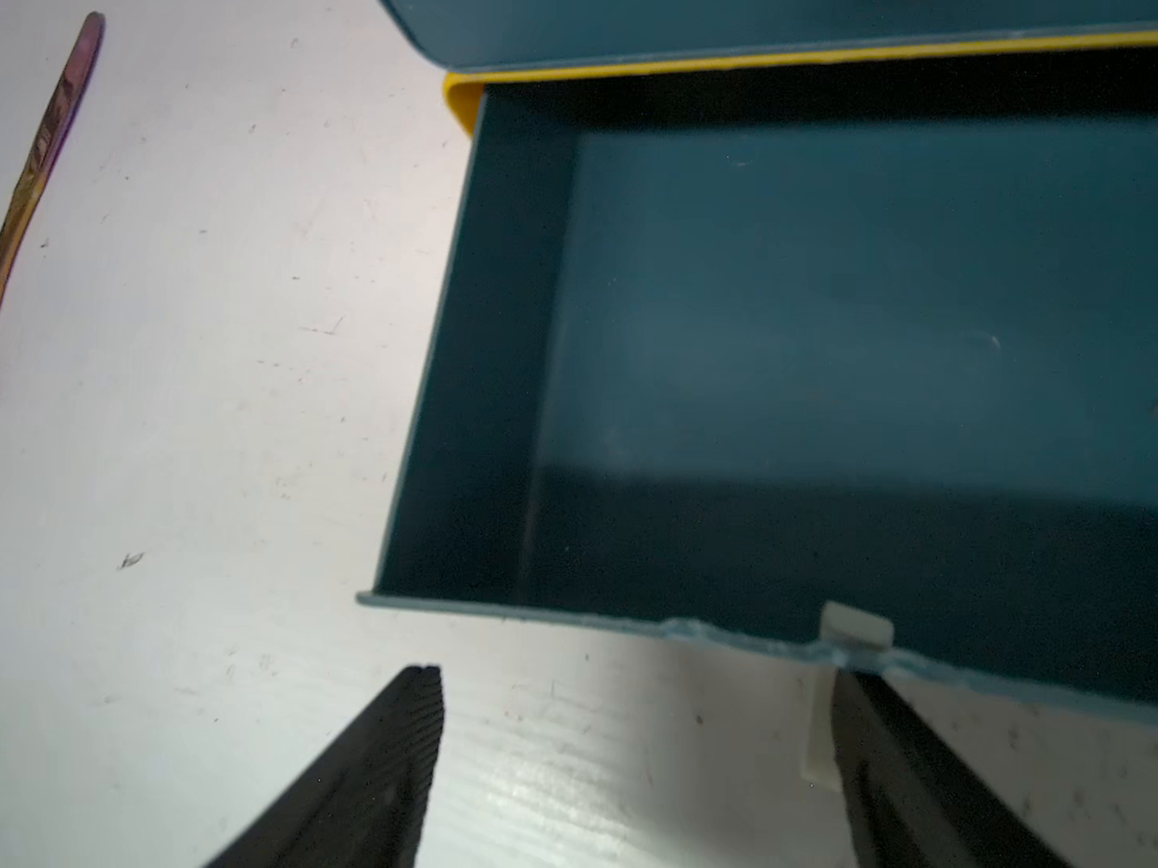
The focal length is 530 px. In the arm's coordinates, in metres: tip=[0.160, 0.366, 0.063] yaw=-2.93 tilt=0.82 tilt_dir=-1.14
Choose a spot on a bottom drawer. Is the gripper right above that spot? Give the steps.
Bottom drawer: pixel (461, 378)
Spot straight below the gripper: (675, 656)
Offset right in the picture ≈ -0.044 m
Offset up in the picture ≈ 0.061 m
Picture right, in the arm's axes = (cos(yaw), sin(yaw)) = (cos(-2.93), sin(-2.93)) = (-0.978, -0.210)
Picture up, in the arm's axes = (-sin(yaw), cos(yaw)) = (0.210, -0.978)
Move = offset right · picture right + offset up · picture up = -0.044 · (-0.978, -0.210) + 0.061 · (0.210, -0.978) = (0.056, -0.050) m
Target = tip + move = (0.160, 0.366) + (0.056, -0.050) = (0.216, 0.316) m
Distance to move = √(0.056² + (-0.050)²) = 0.075 m
Lined up (within 0.02 m)? 0.075 ≥ 0.02, so no
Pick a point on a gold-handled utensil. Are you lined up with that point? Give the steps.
Gold-handled utensil: pixel (33, 164)
Spot straight below the gripper: (675, 656)
Offset right in the picture ≈ -0.341 m
Offset up in the picture ≈ 0.210 m
Picture right, in the arm's axes = (cos(yaw), sin(yaw)) = (cos(-2.93), sin(-2.93)) = (-0.978, -0.210)
Picture up, in the arm's axes = (-sin(yaw), cos(yaw)) = (0.210, -0.978)
Move = offset right · picture right + offset up · picture up = -0.341 · (-0.978, -0.210) + 0.210 · (0.210, -0.978) = (0.378, -0.134) m
Target = tip + move = (0.160, 0.366) + (0.378, -0.134) = (0.538, 0.232) m
Distance to move = √(0.378² + (-0.134)²) = 0.401 m
Lined up (within 0.02 m)? 0.401 ≥ 0.02, so no
